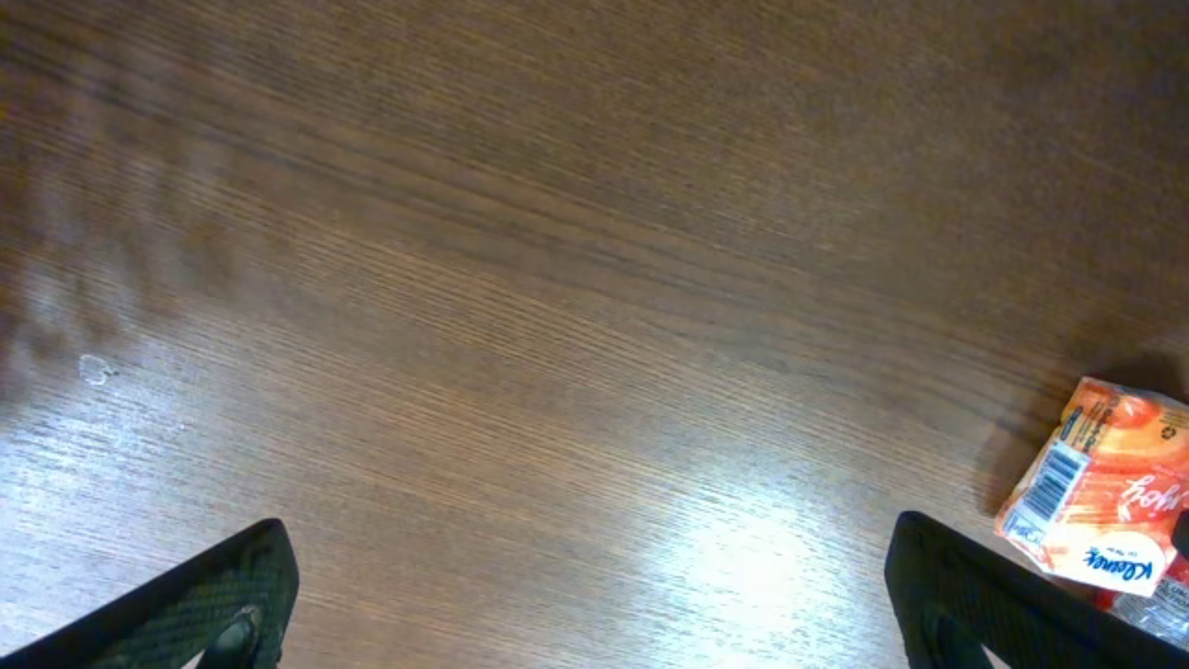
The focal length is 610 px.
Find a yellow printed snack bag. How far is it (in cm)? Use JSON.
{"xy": [1100, 495], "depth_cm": 22.7}
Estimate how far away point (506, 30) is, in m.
0.188
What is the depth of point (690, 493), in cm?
24.7
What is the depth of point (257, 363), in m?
0.223
